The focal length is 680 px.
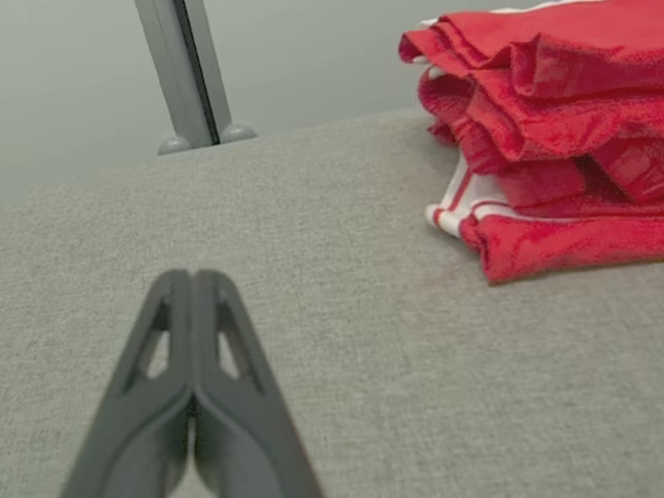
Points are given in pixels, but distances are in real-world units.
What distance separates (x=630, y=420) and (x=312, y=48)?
1.781 ft

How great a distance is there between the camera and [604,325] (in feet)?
0.809

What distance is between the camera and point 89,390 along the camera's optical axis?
0.244 m

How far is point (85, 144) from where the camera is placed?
717mm

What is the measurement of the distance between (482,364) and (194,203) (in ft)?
0.598

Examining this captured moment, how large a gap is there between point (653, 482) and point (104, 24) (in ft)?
2.018

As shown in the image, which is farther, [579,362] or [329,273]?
[329,273]

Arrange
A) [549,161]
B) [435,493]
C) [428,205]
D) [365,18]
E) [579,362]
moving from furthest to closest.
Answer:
[365,18], [428,205], [549,161], [579,362], [435,493]

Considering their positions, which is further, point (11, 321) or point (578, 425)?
point (11, 321)

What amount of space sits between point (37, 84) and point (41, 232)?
1.270 feet

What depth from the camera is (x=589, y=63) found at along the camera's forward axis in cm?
24.7

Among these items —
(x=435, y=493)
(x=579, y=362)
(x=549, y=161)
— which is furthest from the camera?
(x=549, y=161)

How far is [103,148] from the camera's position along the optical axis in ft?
2.370

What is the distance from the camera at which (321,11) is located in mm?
663

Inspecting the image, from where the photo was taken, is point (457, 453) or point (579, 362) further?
point (579, 362)

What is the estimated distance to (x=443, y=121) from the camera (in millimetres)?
341

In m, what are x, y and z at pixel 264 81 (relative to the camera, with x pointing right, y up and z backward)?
(-0.071, 0.175, -0.698)

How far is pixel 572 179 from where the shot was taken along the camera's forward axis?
0.277 m

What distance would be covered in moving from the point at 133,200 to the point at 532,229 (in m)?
0.212

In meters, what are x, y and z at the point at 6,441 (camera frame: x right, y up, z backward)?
(-0.118, -0.070, -0.227)

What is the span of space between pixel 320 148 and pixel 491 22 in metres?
0.115

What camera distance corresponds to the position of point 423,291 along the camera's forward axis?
27.0 cm

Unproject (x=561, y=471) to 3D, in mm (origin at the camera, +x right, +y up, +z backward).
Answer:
(63, -62, -203)
